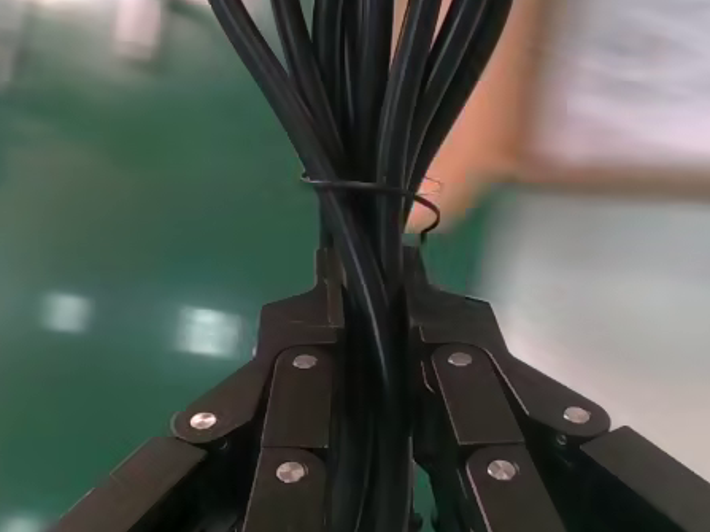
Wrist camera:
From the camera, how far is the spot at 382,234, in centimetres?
13.4 cm
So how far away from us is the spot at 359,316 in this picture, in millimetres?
134 mm
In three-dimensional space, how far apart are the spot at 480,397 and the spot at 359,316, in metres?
0.034 m
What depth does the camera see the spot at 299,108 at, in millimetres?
133 mm
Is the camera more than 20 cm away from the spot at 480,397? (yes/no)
no
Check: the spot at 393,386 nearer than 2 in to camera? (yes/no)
no
